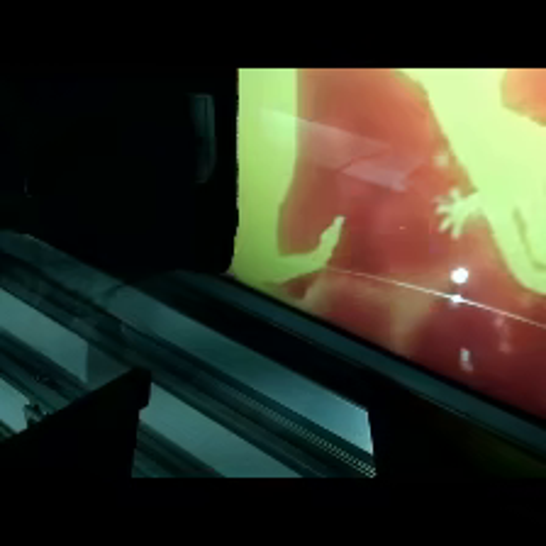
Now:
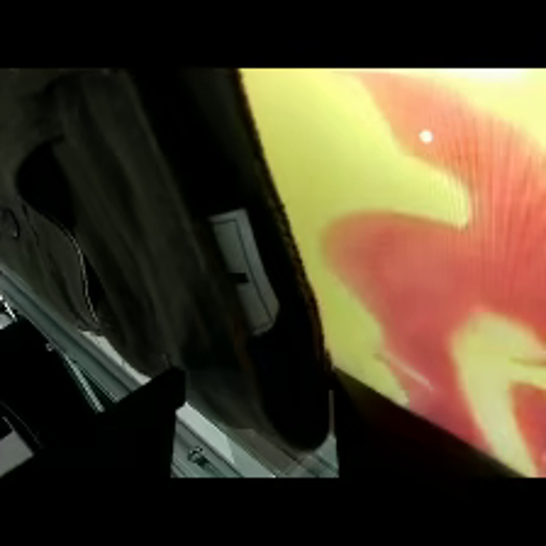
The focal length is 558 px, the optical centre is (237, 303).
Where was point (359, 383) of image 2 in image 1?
on the gripper
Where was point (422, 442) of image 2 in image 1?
on the gripper
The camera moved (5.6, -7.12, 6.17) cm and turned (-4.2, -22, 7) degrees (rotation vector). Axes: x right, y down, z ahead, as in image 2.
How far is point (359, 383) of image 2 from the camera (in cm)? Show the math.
In image 1: it moves with the camera, so can't triangulate
Depth ≈ 14.9 cm
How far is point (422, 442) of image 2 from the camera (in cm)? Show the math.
In image 1: it moves with the camera, so can't triangulate
Depth ≈ 11.5 cm
